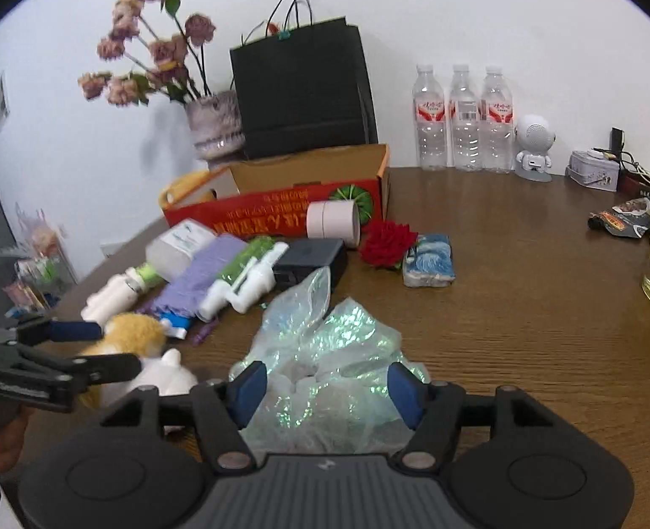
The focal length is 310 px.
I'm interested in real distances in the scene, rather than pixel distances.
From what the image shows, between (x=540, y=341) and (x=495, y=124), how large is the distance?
468 millimetres

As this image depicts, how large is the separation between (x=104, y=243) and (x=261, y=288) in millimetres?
1254

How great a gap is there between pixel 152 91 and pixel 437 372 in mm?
721

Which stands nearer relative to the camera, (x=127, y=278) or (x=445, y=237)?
(x=445, y=237)

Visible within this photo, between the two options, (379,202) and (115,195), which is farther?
(115,195)

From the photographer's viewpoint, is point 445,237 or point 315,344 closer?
point 315,344

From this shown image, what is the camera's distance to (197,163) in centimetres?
79.6

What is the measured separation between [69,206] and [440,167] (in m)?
1.524

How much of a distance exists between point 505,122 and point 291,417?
600 millimetres

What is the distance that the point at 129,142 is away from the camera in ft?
2.689

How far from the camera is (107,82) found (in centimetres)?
50.8

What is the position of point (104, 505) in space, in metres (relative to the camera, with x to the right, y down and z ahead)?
(-0.038, 0.039, 0.031)

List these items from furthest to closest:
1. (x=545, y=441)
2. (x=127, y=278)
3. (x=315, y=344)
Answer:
(x=127, y=278)
(x=315, y=344)
(x=545, y=441)

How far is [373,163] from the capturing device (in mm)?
515

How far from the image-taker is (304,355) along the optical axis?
168mm

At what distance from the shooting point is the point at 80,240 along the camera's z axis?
120.0 cm

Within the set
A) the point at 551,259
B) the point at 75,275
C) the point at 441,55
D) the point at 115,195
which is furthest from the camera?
the point at 75,275

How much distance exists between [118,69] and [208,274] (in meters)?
0.879

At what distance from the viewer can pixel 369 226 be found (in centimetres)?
35.1

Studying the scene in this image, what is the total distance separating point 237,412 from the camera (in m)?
0.085

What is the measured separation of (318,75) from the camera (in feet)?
1.593

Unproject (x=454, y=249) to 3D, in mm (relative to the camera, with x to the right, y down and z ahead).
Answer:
(140, -18, 320)

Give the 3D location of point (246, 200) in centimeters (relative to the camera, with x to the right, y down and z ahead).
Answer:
(-9.4, -7.8, 36.6)
